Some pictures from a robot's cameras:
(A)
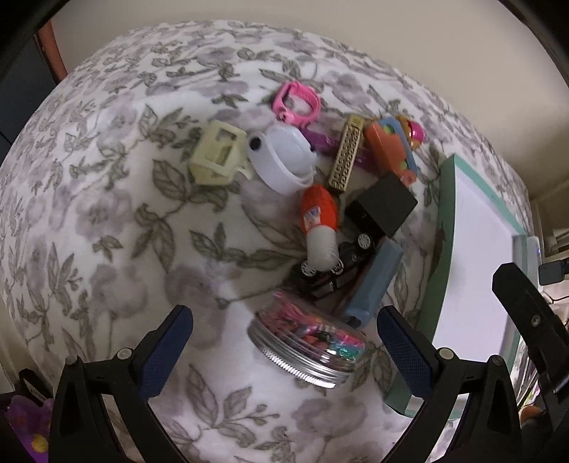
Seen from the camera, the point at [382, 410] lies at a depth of 14.4 cm.
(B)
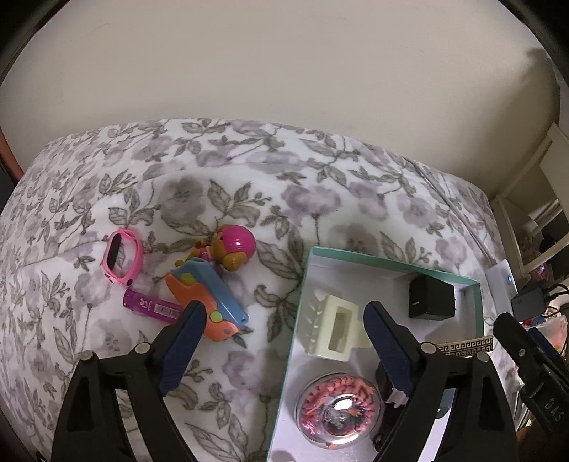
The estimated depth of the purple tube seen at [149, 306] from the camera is 17.4 cm.
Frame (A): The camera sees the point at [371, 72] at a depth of 26.0 cm.
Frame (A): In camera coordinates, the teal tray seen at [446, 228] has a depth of 17.5 cm.
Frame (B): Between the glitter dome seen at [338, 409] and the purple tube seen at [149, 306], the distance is 18.9 cm.
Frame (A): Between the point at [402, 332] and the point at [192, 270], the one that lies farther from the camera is the point at [192, 270].
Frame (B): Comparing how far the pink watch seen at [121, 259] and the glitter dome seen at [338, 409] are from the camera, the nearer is the glitter dome.
